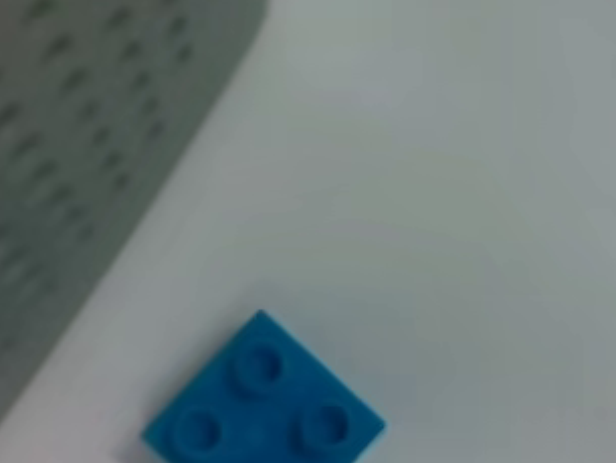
camera-to-surface at (21,5) distance = 126 mm
farther one between the blue four-stud block at pixel (261,427) and the surface at (128,128) = The blue four-stud block at pixel (261,427)
distance camera to the surface at (267,116) = 241 mm
the blue four-stud block at pixel (261,427)–the surface at (360,431) distance = 17 mm
depth reading for the surface at (487,102) = 242 mm
point-to-point distance the surface at (400,334)–the surface at (267,116) = 50 mm
the surface at (467,385) distance from viewpoint = 228 mm
